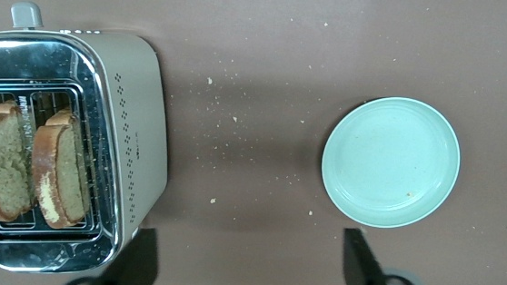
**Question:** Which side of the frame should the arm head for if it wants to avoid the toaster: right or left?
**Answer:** right

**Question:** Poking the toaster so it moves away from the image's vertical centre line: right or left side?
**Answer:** right

